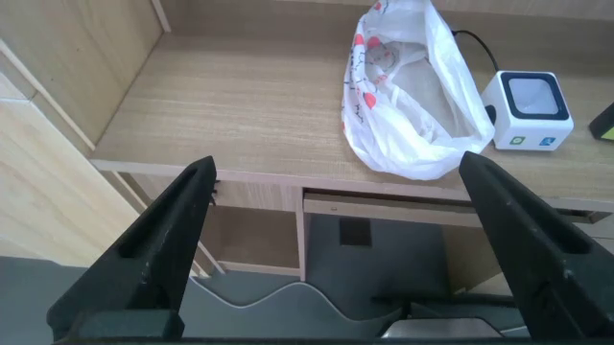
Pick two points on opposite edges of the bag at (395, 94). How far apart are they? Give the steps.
Physical size: about 20.1 cm
Edges: (342, 118), (465, 64)
Size in the image = sqrt((465 - 342)^2 + (118 - 64)^2) = 134 px
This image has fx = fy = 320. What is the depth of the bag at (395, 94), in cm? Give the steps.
Depth = focal length * physical size / size in the image = 320 * 20.1 / 134 = 48.0 cm
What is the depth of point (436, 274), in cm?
108.3
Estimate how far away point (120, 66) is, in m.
0.52
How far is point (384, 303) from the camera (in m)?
1.03
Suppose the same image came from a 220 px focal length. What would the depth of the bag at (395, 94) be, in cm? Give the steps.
Depth = focal length * physical size / size in the image = 220 * 20.1 / 134 = 33.0 cm
